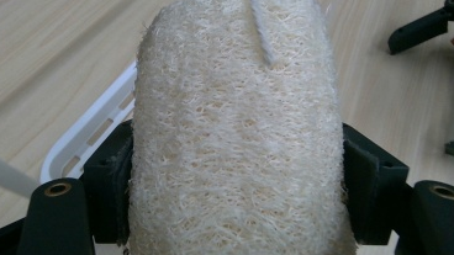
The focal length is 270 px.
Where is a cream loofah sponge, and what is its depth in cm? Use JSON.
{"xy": [236, 131], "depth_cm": 6.4}
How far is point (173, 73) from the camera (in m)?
0.071
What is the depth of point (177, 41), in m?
0.074
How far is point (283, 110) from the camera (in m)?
0.066
